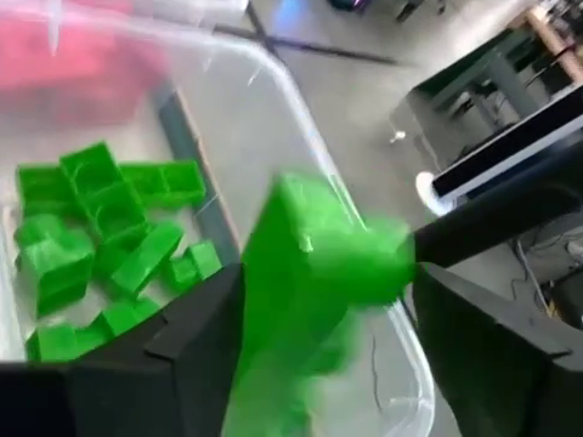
What is the depth value of the green block @ <313, 261>? [millimeters] Just the number.
94
Determine whether point <222, 165> is located at a distance greater than 600 millimeters from the camera. Answer yes or no.
No
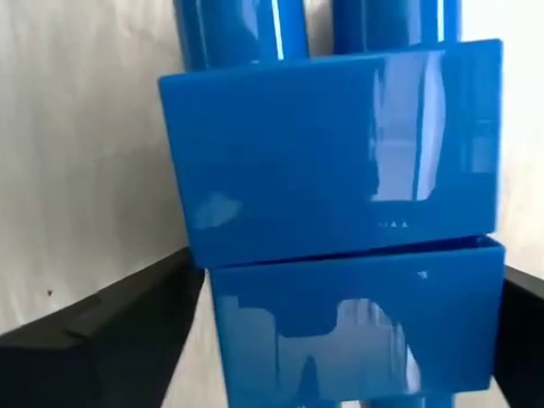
What is the depth value of the blue block @ <332, 215>? [millimeters] Just the number.
75
Determine whether point <401, 84> is located at a distance greater than 100 millimeters from the camera. Answer yes or no.
No
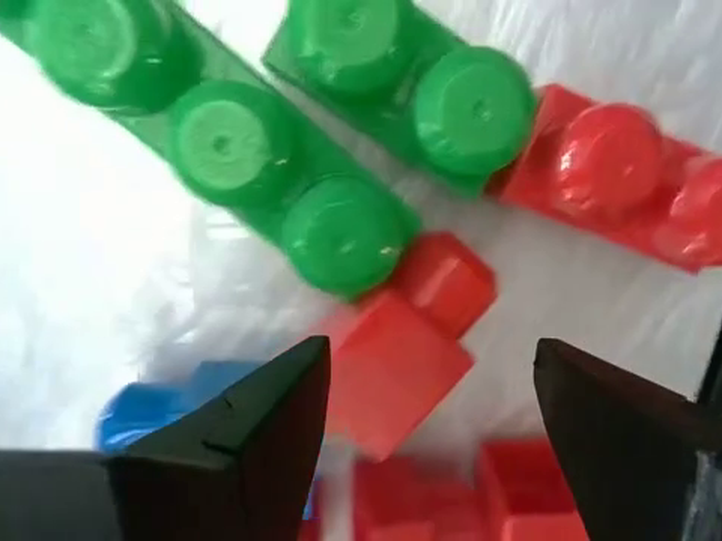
What is the depth value of the small red block @ <408, 338>? [millimeters] Just the number.
120
Determine whether point <506, 391> is located at a distance greater than 200 millimeters from the camera. Answer yes or no.
No
